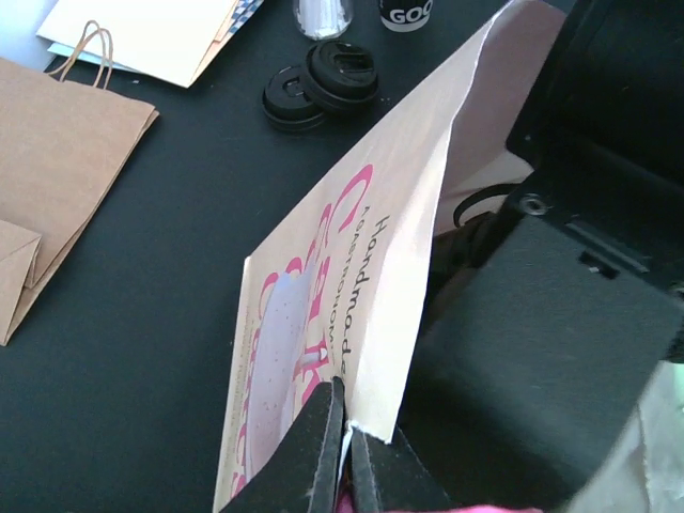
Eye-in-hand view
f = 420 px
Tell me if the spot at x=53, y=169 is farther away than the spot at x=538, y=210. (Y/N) Y
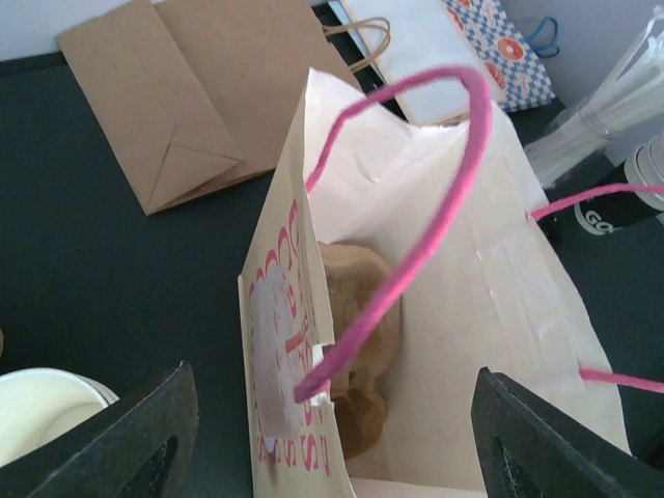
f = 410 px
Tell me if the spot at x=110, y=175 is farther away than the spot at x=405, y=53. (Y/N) N
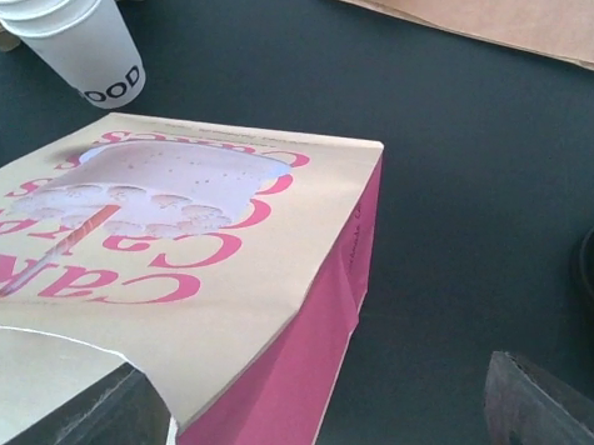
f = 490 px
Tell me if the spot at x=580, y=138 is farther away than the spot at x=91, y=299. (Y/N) Y
